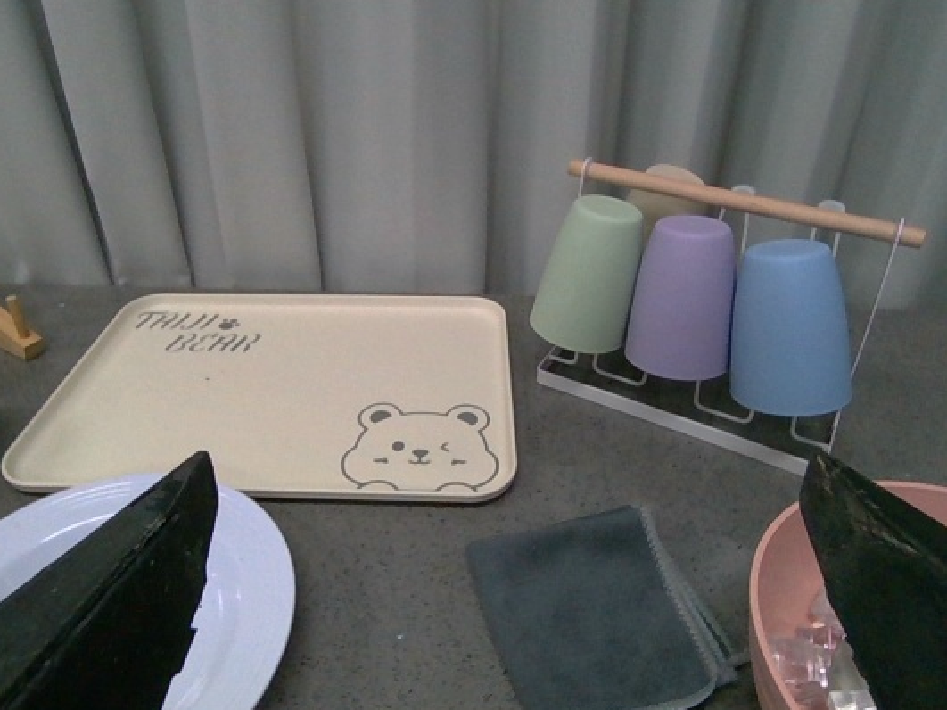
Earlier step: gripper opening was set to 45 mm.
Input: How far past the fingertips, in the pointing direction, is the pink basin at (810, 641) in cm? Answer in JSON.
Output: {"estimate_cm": 15.2}
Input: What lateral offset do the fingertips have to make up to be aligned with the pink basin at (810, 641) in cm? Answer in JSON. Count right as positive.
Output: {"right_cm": 18.3}
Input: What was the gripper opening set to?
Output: It was set to 45 mm.
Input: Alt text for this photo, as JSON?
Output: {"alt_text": "Two dark gripper fingers over a grey tabletop with a tray, a plate, a folded cloth, a pink bowl and a rack of cups"}
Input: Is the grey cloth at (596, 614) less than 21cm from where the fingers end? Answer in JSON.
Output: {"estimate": false}
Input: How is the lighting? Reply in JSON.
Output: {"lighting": "soft and fairly even, slightly dim"}
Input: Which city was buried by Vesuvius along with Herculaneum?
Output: Pompeii was buried by the eruption of Vesuvius in AD 79.
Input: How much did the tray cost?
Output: I can't tell the tray's price from the photo.
